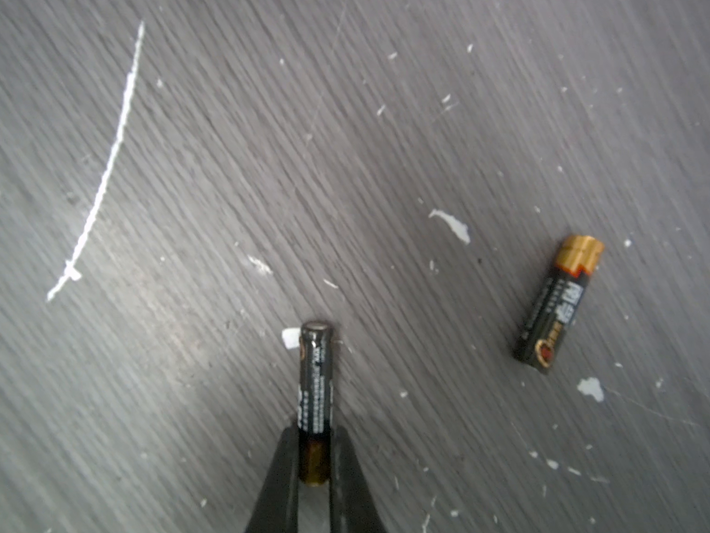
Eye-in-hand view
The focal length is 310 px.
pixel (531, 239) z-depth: 116 mm.
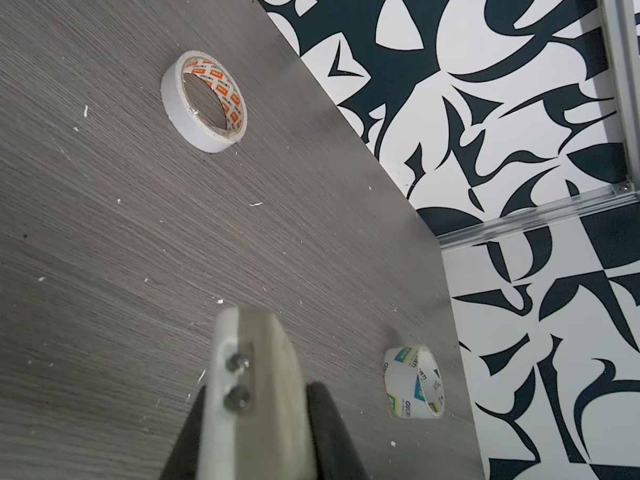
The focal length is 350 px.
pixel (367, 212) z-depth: 652 mm.
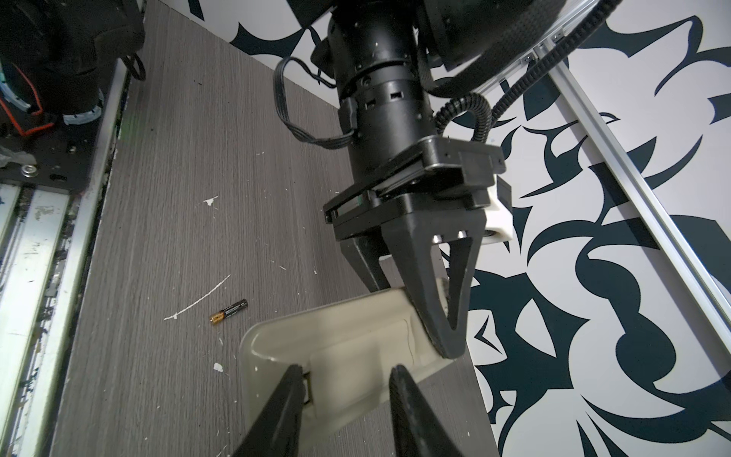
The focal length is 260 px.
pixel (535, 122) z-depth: 634 mm.
